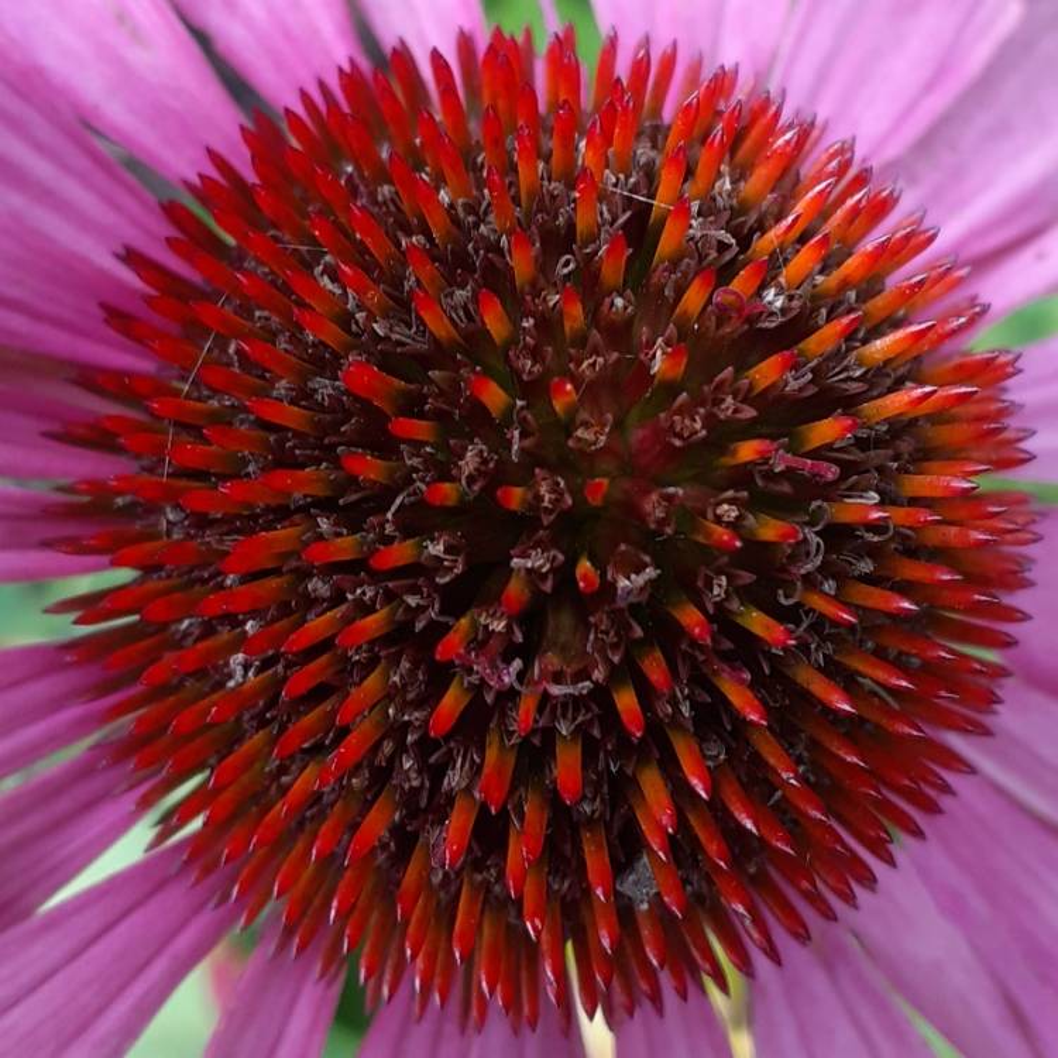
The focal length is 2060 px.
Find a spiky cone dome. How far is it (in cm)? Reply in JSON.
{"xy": [550, 526], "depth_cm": 7.0}
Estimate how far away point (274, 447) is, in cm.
7.3
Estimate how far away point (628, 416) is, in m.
0.071
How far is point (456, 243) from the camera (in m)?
0.074
